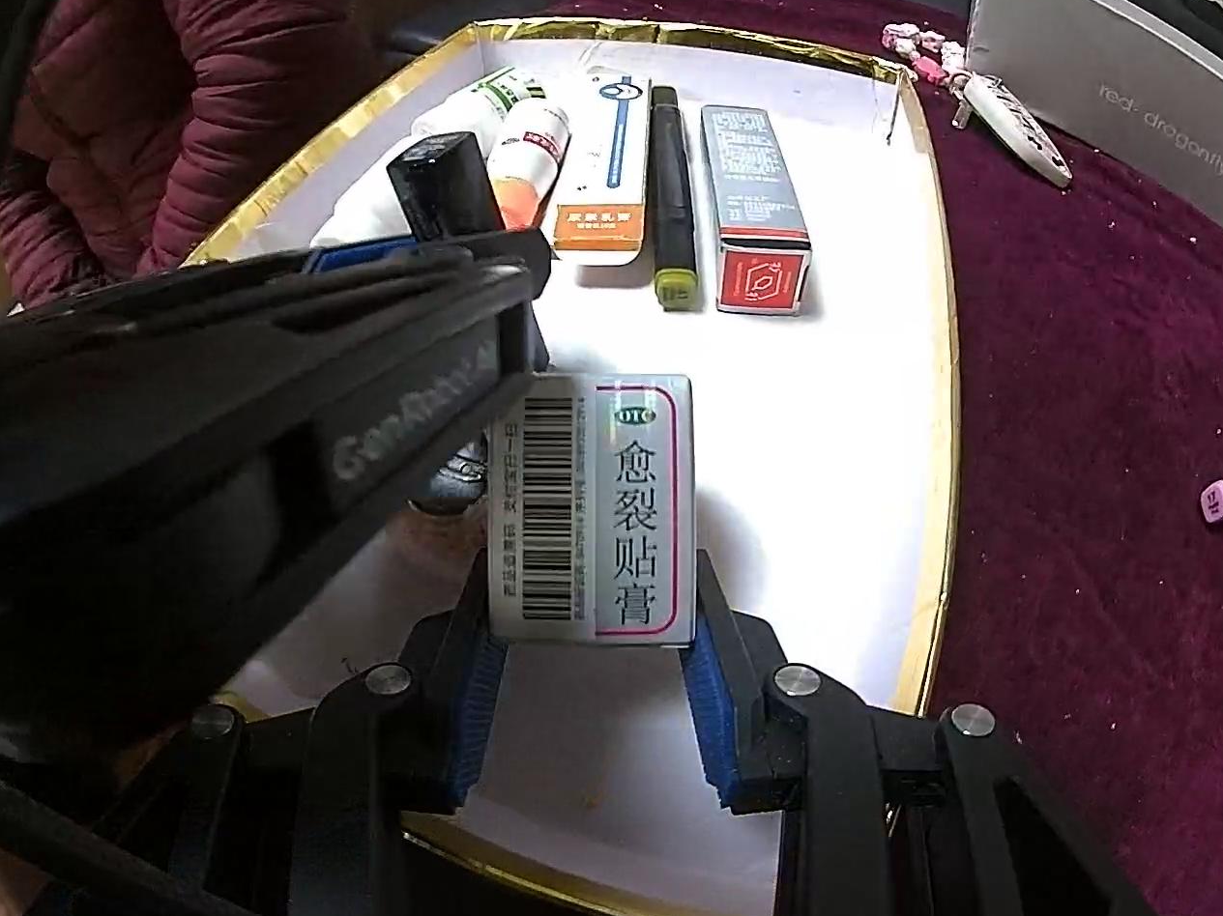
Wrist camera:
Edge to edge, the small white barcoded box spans 3.5 centimeters.
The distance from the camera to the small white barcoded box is 9.8 centimeters.
